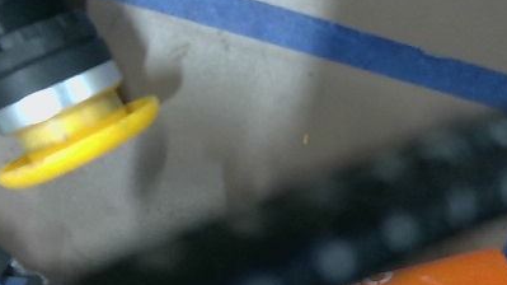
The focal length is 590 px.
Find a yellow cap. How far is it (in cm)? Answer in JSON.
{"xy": [99, 124], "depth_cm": 12.9}
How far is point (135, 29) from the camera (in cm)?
15.1
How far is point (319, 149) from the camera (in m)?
0.164
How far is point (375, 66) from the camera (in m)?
0.158
